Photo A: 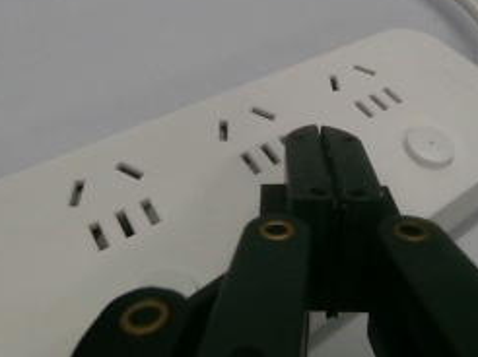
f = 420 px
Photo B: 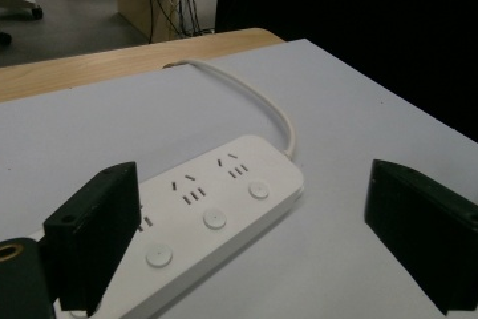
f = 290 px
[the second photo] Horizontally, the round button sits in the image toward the left.
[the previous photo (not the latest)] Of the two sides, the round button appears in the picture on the right.
